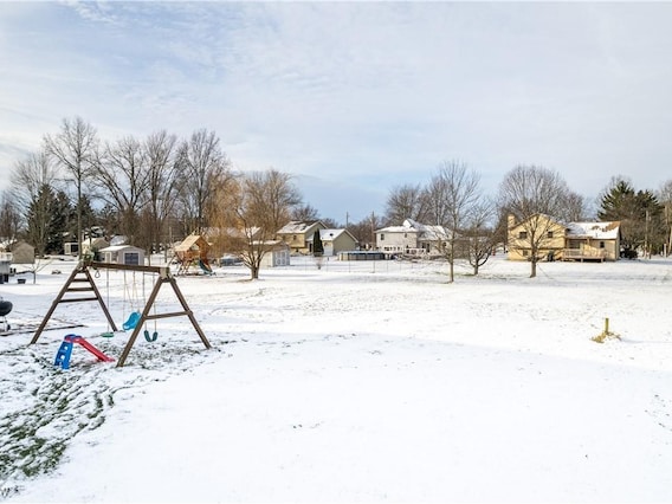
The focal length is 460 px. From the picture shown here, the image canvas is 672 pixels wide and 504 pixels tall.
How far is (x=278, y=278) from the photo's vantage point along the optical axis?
31235 millimetres

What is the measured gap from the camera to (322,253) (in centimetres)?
6834

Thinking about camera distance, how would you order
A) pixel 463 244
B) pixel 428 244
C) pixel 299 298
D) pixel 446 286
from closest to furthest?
pixel 299 298, pixel 446 286, pixel 463 244, pixel 428 244

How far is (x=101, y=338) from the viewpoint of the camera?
1095cm

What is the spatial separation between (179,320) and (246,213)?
1784 cm

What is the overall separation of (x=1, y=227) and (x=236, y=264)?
4491 centimetres

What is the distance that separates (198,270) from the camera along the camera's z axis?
1468 inches

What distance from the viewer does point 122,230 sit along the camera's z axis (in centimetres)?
5789

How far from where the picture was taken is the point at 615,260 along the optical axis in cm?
5235

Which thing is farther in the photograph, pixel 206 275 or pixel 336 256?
pixel 336 256

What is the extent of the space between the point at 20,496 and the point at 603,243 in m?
58.4

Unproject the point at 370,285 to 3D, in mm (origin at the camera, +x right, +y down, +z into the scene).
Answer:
(1950, 1901, 25996)

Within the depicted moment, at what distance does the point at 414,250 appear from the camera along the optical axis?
66.3 metres

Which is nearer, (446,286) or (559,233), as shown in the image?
(446,286)

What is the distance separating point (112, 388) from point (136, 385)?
1.17ft

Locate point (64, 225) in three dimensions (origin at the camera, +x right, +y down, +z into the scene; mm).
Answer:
(-36962, -3622, 61396)

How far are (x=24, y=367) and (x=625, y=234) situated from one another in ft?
225

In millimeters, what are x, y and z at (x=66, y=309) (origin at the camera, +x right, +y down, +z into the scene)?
(-9403, 2003, 15758)

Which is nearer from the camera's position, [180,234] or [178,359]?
[178,359]

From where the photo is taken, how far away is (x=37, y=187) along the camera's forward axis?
59014 millimetres

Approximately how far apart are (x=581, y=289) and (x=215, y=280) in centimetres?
2158

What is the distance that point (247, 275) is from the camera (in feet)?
114

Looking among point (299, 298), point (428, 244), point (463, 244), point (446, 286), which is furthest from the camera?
point (428, 244)
